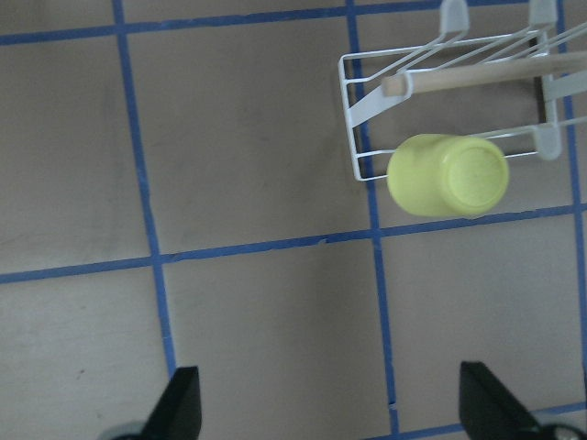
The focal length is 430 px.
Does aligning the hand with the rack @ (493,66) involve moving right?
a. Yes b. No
a
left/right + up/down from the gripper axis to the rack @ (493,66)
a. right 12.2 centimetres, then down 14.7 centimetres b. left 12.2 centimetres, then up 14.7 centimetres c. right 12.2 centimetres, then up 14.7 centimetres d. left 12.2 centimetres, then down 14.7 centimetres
c
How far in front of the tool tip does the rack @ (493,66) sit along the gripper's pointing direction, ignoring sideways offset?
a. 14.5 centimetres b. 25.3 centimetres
a
